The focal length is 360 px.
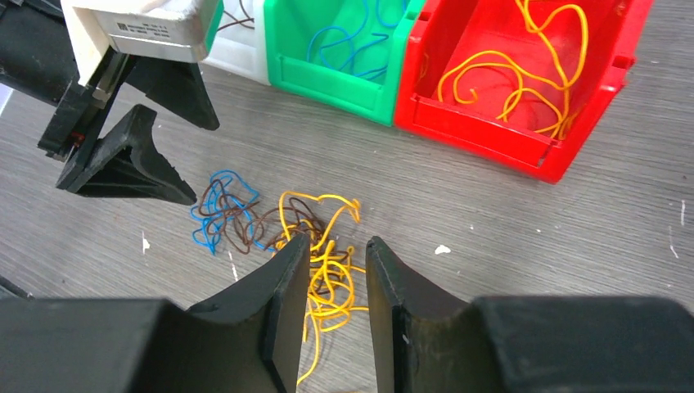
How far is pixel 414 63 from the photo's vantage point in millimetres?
234

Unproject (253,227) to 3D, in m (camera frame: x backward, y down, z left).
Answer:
(-0.316, 0.023, 0.080)

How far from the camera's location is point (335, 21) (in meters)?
0.340

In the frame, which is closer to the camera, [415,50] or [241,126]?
[415,50]

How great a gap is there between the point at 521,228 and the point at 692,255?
0.098m

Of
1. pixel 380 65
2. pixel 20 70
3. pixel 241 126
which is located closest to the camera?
pixel 20 70

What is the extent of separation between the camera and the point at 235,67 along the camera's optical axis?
12.73 inches

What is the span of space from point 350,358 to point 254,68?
254 millimetres

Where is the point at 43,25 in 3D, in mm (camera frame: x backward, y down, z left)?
(-170, -85, 145)

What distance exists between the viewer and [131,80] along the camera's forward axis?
26.3 cm

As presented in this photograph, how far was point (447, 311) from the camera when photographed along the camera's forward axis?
72 millimetres

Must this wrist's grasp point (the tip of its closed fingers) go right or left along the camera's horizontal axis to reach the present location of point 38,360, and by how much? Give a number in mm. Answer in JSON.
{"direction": "left", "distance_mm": 24}

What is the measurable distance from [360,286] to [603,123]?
215 mm

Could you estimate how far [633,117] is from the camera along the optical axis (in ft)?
0.816

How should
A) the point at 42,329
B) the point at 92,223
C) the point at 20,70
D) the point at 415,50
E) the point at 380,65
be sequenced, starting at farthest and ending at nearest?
the point at 92,223 → the point at 380,65 → the point at 415,50 → the point at 20,70 → the point at 42,329

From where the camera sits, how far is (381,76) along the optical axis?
0.311 metres

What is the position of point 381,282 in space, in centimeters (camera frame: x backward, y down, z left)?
(-9.3, 2.2, -1.0)

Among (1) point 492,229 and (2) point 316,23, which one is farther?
(2) point 316,23

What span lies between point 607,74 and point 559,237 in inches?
4.33

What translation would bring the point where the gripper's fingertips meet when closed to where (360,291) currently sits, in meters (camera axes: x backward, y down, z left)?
(-0.125, 0.052, -0.017)

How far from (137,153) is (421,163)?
198mm

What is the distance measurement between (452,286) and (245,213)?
0.616ft

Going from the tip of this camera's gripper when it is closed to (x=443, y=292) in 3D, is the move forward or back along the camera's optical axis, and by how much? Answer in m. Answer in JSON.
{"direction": "back", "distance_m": 0.062}

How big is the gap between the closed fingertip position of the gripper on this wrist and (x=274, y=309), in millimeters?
76

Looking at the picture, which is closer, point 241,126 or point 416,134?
point 416,134

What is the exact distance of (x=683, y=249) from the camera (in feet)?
0.730

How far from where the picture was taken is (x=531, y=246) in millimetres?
248
